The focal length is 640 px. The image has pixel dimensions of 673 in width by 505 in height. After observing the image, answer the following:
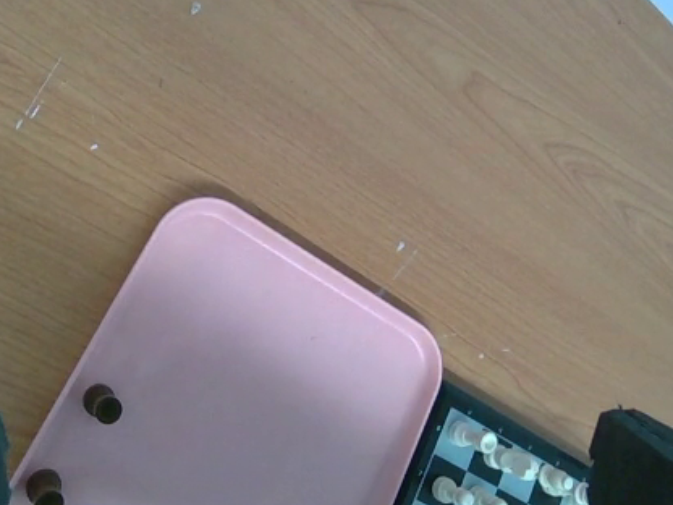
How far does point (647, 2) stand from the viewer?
592mm

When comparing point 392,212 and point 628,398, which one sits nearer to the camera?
point 392,212

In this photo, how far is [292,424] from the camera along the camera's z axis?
1.291 feet

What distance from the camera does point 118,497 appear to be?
341 mm

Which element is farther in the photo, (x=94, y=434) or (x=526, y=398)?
(x=526, y=398)

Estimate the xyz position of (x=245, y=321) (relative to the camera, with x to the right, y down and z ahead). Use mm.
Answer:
(-55, 41, 381)

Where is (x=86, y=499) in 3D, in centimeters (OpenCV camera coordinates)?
(-13.3, 13.1, 33.3)

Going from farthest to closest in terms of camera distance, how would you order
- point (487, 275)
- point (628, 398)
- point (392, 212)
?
1. point (628, 398)
2. point (487, 275)
3. point (392, 212)

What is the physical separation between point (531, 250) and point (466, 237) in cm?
6.5

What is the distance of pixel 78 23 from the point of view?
0.34 meters

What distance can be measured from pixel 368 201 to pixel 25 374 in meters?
0.23

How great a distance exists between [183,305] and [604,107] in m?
0.40

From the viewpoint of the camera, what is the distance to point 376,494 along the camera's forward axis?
418mm

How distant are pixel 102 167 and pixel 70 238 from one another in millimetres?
43

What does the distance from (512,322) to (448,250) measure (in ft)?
0.26

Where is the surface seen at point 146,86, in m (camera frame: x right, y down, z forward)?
(-0.110, -0.096, 0.357)

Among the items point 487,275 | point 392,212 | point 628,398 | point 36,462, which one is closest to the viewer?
point 36,462

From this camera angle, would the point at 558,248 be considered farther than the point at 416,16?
Yes

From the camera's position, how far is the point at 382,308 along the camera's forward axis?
42.2 cm

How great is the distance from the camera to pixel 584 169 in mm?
538

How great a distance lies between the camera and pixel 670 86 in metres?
0.60

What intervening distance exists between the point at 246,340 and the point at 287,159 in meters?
0.12

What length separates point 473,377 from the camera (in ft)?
1.54
